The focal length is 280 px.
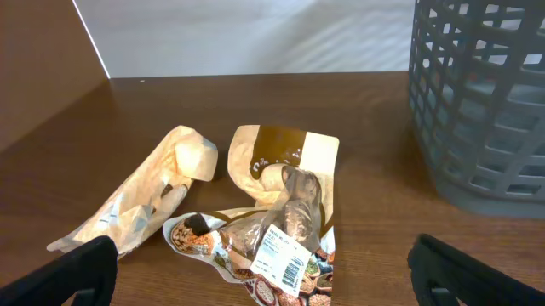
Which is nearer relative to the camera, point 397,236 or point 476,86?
point 476,86

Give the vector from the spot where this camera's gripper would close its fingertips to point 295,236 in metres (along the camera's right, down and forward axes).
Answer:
(0.020, 0.037, 0.139)

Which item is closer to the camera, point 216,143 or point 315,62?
point 216,143

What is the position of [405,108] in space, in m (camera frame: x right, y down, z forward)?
(0.218, -0.075, 0.454)

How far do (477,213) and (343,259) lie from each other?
0.150 m

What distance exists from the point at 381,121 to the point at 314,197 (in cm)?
21.3

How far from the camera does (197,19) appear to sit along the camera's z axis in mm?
572

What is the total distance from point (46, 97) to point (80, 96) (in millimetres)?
79

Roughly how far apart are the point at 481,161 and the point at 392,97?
0.266 m

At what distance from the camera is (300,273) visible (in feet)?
0.740

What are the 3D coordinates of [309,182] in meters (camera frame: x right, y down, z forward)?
(0.039, 0.031, 0.297)

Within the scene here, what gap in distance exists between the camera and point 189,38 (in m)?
0.599

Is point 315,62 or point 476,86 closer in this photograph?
point 476,86

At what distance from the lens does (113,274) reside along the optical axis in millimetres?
83

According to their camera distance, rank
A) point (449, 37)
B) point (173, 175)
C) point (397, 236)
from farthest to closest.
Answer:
point (173, 175)
point (397, 236)
point (449, 37)

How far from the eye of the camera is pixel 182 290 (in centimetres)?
24.5

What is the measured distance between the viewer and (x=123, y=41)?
2.054 ft

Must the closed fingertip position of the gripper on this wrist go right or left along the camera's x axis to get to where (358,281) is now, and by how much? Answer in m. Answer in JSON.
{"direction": "right", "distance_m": 0.074}

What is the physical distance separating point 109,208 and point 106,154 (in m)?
0.197

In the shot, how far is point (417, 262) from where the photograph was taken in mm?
92

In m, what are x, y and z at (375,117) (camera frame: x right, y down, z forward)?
(0.163, -0.057, 0.439)

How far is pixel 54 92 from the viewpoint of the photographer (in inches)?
21.91

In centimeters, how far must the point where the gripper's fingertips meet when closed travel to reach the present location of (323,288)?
14.9

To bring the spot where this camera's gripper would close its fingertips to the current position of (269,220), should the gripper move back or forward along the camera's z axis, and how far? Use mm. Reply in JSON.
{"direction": "forward", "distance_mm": 136}

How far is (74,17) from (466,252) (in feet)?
2.609

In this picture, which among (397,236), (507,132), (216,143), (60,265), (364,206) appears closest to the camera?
(60,265)

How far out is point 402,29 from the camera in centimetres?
52.4
